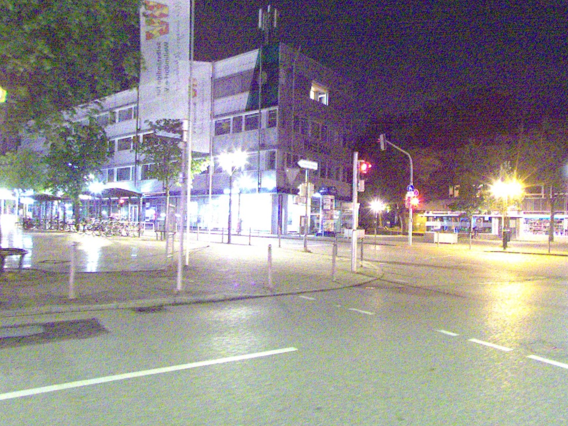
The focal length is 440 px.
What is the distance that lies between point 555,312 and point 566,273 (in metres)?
8.00

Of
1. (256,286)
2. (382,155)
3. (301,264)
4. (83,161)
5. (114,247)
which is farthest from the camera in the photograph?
(382,155)

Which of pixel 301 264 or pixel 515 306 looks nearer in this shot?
pixel 515 306

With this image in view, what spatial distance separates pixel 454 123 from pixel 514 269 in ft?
194

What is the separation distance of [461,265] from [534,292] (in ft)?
19.1

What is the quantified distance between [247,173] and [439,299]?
32049 millimetres

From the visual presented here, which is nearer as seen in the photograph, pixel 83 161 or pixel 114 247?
pixel 114 247

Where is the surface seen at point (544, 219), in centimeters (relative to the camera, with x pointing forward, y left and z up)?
(5025, -2737, -65)

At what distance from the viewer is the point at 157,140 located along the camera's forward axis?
26.0 ft

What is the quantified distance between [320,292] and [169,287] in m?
2.94

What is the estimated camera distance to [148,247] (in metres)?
16.3

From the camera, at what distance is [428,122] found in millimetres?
74591

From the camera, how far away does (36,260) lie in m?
11.1

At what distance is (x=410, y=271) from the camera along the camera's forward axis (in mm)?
13583

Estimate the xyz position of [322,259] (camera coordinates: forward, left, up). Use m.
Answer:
(15.42, -1.28, -1.53)

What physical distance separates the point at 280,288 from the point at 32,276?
5071 mm

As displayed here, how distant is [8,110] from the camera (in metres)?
8.88

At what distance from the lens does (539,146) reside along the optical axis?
4184 centimetres

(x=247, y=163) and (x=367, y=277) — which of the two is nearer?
(x=367, y=277)

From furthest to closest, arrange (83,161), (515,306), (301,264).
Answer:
(83,161), (301,264), (515,306)

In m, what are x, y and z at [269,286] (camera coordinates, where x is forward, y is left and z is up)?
(9.31, 0.32, -1.49)

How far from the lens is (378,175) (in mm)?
49955

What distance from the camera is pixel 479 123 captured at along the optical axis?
221ft
